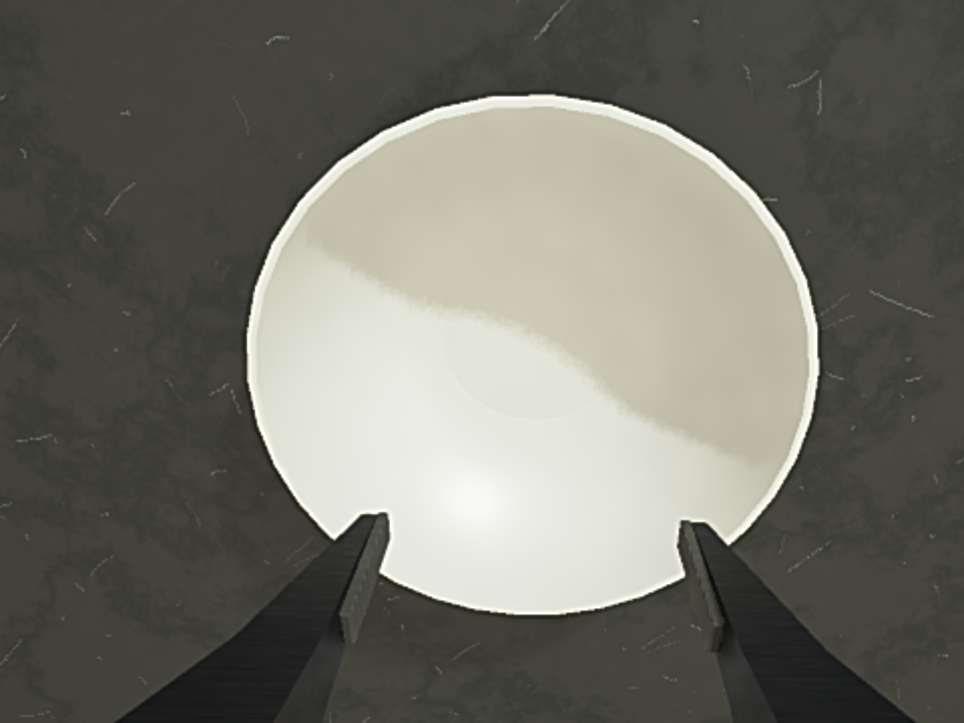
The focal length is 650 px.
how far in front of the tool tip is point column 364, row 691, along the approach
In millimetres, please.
About 157 mm.
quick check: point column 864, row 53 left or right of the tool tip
Right.
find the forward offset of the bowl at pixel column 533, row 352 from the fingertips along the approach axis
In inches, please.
About 6.0 in.
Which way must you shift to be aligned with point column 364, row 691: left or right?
Left.
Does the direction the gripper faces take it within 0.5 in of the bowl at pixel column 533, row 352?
No.
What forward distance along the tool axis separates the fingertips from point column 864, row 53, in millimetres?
About 156 mm.
